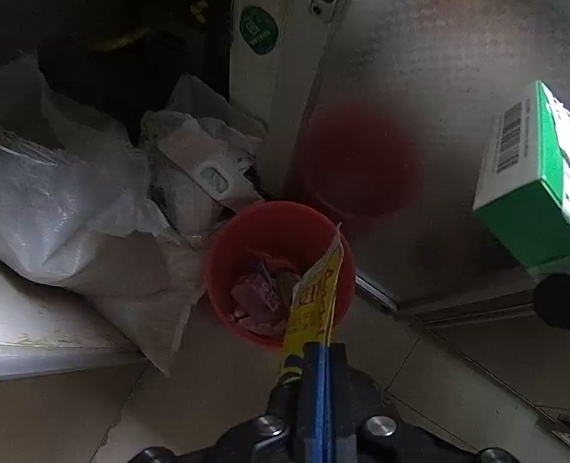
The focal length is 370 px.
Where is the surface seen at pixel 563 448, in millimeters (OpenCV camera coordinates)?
(793, 624, 691)

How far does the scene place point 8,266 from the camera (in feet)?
1.01

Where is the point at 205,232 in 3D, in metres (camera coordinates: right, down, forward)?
(-0.135, 0.001, 0.615)

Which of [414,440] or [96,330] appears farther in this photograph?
[96,330]

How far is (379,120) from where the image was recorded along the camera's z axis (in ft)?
1.06

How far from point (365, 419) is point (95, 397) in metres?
0.51

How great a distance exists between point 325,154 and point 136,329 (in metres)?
0.41

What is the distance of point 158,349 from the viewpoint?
568 millimetres

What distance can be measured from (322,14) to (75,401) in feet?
1.60

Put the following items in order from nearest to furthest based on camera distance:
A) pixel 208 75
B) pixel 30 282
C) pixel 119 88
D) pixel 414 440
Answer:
pixel 414 440 → pixel 30 282 → pixel 119 88 → pixel 208 75

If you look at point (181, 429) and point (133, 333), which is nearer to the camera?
point (133, 333)

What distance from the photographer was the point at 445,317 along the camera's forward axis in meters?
0.62

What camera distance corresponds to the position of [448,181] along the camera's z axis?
1.078ft

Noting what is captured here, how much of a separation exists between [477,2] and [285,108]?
24.6 cm

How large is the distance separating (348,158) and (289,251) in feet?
0.92

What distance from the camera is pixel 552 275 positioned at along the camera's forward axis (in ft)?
0.26

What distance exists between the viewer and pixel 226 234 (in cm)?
54.6

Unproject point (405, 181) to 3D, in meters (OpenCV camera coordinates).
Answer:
(0.128, -0.055, 0.377)

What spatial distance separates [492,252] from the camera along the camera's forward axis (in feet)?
1.20

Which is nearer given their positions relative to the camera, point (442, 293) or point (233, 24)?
point (233, 24)

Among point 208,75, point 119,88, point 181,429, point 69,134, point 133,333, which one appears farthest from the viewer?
point 181,429

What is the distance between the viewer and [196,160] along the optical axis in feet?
1.63

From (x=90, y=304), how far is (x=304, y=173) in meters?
0.41
